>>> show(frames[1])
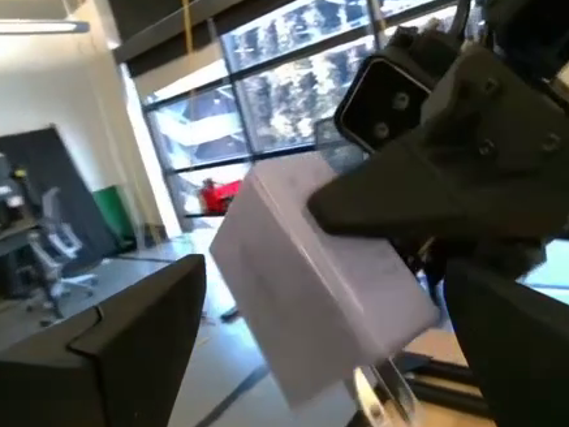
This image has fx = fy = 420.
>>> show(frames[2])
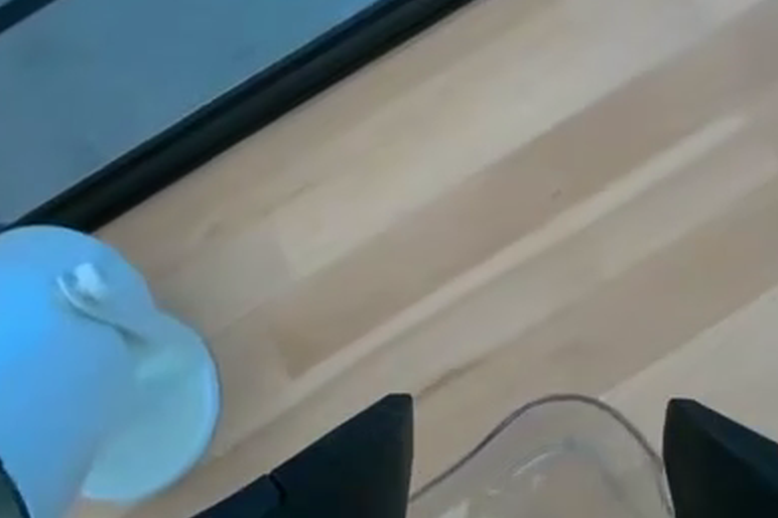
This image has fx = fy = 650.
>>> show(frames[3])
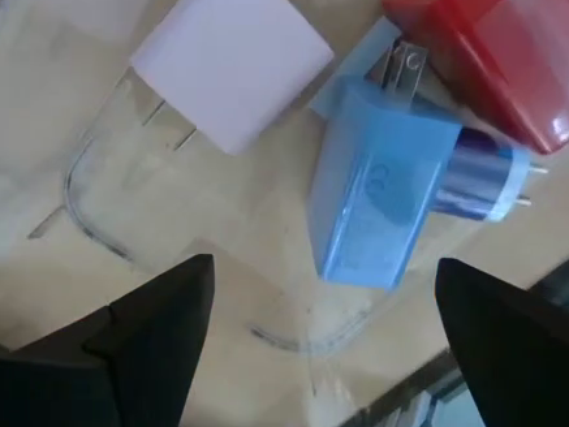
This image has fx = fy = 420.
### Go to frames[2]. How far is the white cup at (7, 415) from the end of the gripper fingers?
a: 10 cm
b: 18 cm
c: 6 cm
b

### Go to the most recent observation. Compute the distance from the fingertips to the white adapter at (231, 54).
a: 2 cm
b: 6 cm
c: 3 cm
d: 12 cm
b

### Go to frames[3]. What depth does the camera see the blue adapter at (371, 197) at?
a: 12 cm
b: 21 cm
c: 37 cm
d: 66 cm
a

